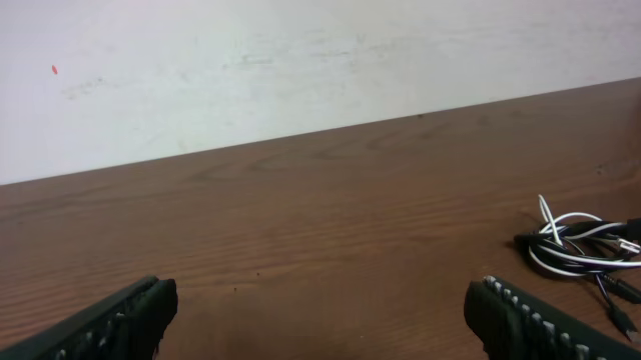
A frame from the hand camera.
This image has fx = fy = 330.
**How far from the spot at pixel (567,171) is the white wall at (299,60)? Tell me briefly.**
Around 43.6 cm, point to point.

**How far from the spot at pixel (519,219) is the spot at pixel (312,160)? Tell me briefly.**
Around 29.7 cm, point to point.

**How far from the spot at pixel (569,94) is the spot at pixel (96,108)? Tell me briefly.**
Around 94.2 cm, point to point.

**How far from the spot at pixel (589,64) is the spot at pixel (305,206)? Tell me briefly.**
Around 72.7 cm, point to point.

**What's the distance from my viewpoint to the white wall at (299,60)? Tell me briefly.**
53.7 cm or so.

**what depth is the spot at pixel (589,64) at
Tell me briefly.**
70.4 cm, roughly.

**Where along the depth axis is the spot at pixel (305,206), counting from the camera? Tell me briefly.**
Looks like 42.1 cm.

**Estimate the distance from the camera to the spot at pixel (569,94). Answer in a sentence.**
I'd estimate 73.2 cm.

